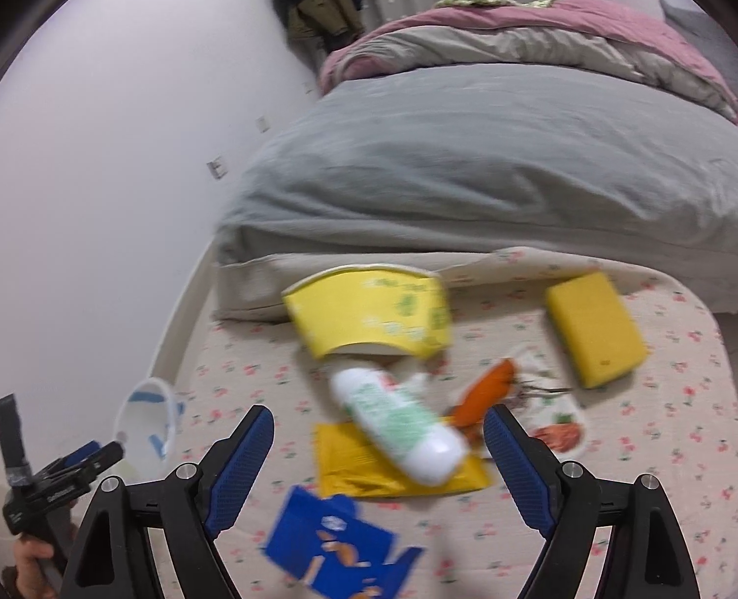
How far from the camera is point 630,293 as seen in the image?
210 mm

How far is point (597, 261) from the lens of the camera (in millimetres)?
206

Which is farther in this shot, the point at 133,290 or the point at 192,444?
the point at 133,290

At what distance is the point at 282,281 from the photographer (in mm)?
257

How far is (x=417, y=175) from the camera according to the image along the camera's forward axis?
0.747 ft

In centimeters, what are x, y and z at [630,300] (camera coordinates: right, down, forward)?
(24.2, -0.6, 20.5)

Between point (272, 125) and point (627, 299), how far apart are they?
1746mm

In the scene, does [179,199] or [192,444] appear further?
[179,199]

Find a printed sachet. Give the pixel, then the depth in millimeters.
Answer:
(555, 420), 167 millimeters

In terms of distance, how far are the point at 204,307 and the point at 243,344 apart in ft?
2.416

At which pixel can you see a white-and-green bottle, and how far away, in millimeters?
(398, 425), 168 millimeters

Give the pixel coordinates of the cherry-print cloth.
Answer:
(673, 474)

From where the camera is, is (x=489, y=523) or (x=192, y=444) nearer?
(x=489, y=523)

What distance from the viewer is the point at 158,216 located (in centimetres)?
76.6

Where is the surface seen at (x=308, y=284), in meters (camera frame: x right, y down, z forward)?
(-0.048, -0.013, 0.238)

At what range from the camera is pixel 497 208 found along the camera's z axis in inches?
8.61

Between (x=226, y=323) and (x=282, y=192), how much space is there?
174 mm

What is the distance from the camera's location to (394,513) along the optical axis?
6.79 inches

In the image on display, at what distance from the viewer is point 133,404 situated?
0.340 metres

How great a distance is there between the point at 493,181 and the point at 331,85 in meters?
0.894
